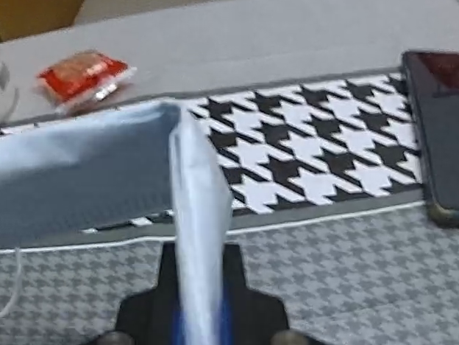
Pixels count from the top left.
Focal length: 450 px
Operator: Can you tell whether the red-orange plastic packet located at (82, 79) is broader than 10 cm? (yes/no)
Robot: No.
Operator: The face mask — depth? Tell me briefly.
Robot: That's 12.1 cm.
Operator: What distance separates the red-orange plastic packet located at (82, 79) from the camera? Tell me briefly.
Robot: Maybe 34.7 cm.
